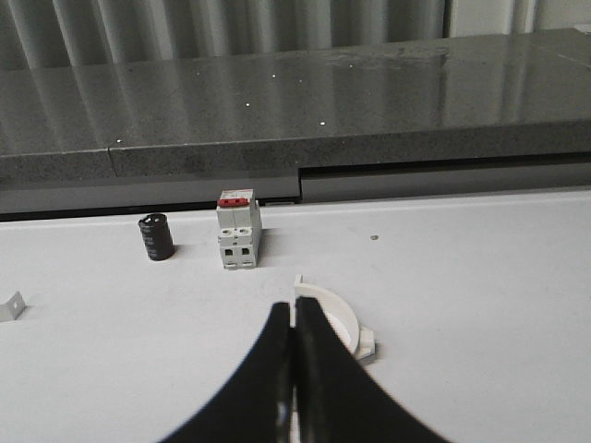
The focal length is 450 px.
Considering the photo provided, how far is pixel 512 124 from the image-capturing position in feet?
1.702

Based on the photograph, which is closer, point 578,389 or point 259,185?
point 578,389

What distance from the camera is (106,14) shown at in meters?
1.051

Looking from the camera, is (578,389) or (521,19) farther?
(521,19)

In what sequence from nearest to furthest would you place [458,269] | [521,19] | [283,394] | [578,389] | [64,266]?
[283,394] < [578,389] < [458,269] < [64,266] < [521,19]

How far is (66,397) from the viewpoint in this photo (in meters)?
0.354

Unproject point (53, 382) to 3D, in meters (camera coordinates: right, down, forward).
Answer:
(-0.192, 0.138, 0.368)

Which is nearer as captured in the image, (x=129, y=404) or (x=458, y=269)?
(x=129, y=404)

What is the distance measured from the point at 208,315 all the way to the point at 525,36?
0.926m

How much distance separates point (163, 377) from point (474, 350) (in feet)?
0.806

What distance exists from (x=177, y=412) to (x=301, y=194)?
323 millimetres

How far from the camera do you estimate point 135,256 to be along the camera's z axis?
0.520 metres

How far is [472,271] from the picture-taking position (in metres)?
0.444

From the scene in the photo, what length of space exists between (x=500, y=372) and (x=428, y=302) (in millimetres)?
87

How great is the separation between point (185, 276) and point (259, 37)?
2.499 ft

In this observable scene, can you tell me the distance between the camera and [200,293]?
451 millimetres

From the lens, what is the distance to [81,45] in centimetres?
109.8

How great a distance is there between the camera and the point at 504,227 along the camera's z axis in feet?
1.661

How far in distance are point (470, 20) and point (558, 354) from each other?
88.7cm

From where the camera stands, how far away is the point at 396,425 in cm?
6.4

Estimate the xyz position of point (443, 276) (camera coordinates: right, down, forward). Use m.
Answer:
(0.146, 0.064, 0.441)

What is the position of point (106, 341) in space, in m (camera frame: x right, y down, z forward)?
(-0.164, 0.116, 0.403)

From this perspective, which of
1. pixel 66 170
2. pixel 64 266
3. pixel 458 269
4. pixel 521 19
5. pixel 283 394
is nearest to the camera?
pixel 283 394
